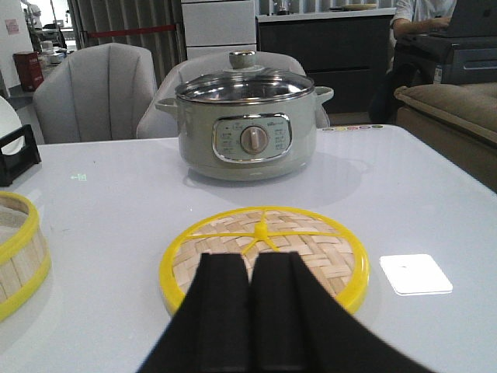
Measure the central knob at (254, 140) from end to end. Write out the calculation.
True size ≈ 4.0 cm
Edges: (254, 126), (254, 153)
Apparent size = 153 - 126 = 27 px
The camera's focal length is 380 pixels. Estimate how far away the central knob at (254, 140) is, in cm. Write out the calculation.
Depth = focal length * true size / apparent size = 380 * 4.0 / 27 = 56.3 cm
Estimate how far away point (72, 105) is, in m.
1.492
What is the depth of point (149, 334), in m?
0.346
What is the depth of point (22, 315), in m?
0.376
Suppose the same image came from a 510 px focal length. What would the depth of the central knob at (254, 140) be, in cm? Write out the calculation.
Depth = focal length * true size / apparent size = 510 * 4.0 / 27 = 75.6 cm
